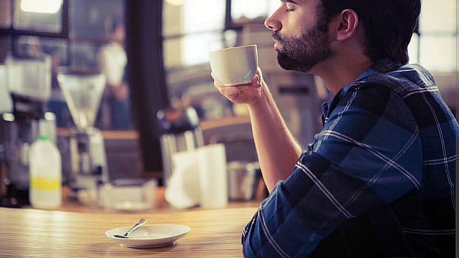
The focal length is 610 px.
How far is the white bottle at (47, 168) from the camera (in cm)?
212.1
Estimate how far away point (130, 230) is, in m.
1.025
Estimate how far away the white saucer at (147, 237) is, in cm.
101.7
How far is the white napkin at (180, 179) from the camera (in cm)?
214.5
